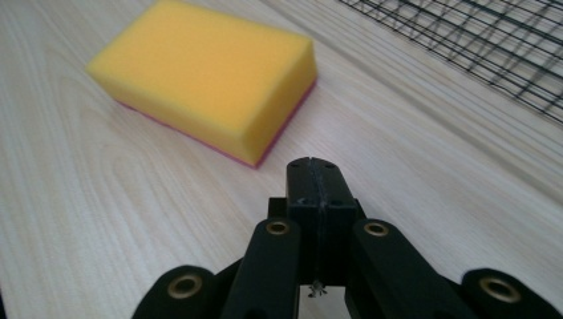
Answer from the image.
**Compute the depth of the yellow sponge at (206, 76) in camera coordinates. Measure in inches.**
5.5 in

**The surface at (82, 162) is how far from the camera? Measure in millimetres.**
165 mm

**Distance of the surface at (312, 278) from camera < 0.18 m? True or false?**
True

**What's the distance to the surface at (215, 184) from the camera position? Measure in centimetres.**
14.7 cm

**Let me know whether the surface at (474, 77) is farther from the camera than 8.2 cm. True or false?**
True

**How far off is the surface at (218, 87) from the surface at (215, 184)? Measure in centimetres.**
4.8 cm

